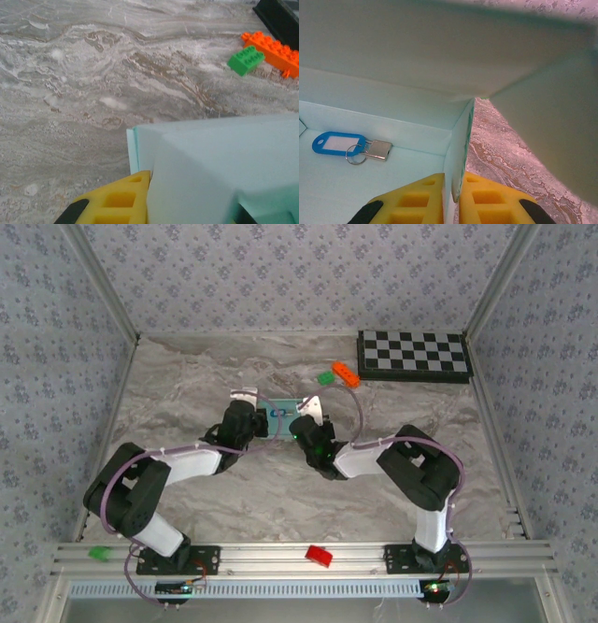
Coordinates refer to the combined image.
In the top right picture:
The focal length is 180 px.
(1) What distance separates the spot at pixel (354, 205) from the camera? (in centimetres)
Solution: about 14.3 cm
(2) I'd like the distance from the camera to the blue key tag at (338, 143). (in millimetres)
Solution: about 166 mm
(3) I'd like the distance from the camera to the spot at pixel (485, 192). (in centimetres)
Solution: about 7.1 cm
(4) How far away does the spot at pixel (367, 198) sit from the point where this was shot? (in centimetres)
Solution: about 14.7 cm
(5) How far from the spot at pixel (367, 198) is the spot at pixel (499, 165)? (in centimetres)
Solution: about 12.5 cm
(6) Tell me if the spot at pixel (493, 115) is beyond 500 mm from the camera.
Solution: nope
